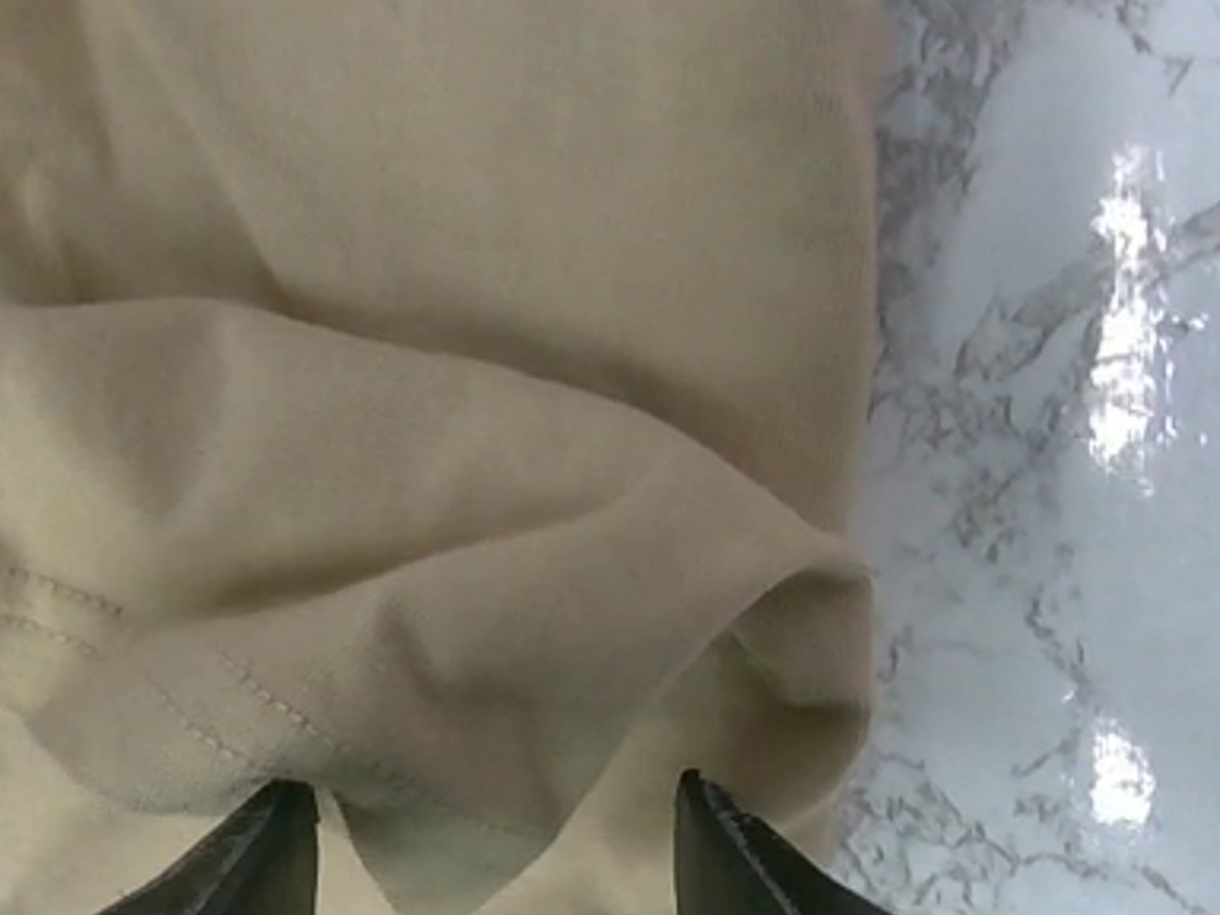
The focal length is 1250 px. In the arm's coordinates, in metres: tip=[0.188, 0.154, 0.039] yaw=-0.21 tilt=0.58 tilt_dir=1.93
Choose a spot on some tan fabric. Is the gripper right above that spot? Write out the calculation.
Tan fabric: pixel (128, 344)
Going straight down, the gripper lands at: (492, 809)
Error right in the picture ~ -0.050 m
Error up in the picture ~ 0.052 m
Picture right, in the arm's axes = (cos(yaw), sin(yaw)) = (cos(-0.21), sin(-0.21)) = (0.978, -0.208)
Picture up, in the arm's axes = (-sin(yaw), cos(yaw)) = (0.208, 0.978)
Move = error right * picture right + error up * picture up = -0.050 * (0.978, -0.208) + 0.052 * (0.208, 0.978) = (-0.038, 0.061) m
Goal = tip + move = (0.188, 0.154) + (-0.038, 0.061) = (0.150, 0.215) m
Distance to move = sqrt((-0.038)**2 + 0.061**2) = 0.072 m
Lined up (within 0.02 m)? 0.072 >= 0.02, so no
